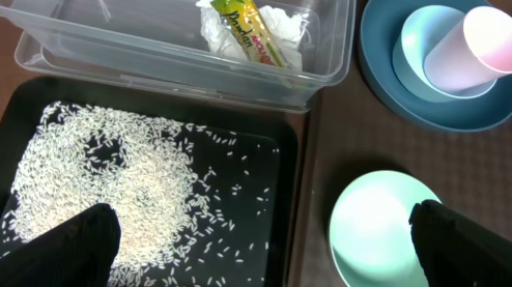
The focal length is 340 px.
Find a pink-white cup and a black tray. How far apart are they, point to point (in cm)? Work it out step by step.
Pink-white cup: pixel (461, 59), depth ≈ 33.4 cm
Black tray: pixel (271, 164), depth ≈ 35.3 cm
Gap in the image plane ≈ 21.9 cm
Depth gap = 35.3 - 33.4 = 1.9 cm
Total distance = √(gap in the image plane² + depth gap²) = √(21.9² + 1.9²) = 22.0 cm
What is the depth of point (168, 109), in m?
0.35
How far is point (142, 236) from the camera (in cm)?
31.3
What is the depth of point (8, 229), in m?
0.30
